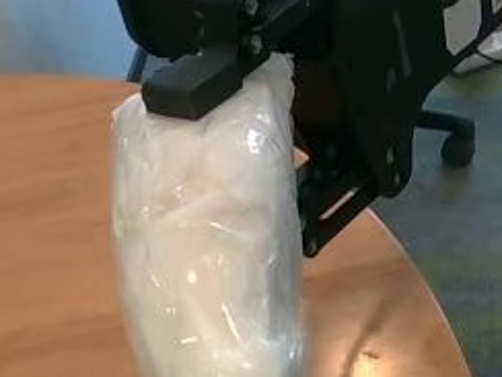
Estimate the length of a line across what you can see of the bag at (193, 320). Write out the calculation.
Physical size ≈ 3.9 cm
Endpoints: (127, 324), (304, 314)
Apparent size = √((304 − 127)² + (324 − 314)²) = 177 px
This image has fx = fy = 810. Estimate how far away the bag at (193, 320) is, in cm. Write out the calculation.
Depth = focal length × physical size / apparent size = 810 × 3.9 / 177 = 17.8 cm
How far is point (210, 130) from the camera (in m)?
0.198
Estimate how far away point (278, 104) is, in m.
0.204
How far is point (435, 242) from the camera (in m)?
1.357
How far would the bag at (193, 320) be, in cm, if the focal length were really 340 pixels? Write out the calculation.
Depth = focal length × physical size / apparent size = 340 × 3.9 / 177 = 7.5 cm
